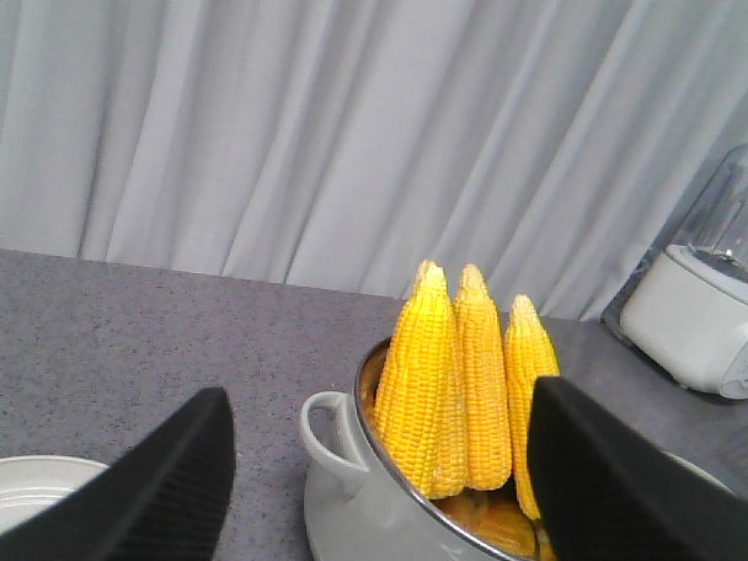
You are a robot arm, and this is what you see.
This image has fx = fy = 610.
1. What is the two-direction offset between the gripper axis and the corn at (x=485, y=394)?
Right: 90 millimetres / down: 199 millimetres
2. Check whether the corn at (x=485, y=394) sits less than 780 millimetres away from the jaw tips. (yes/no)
Yes
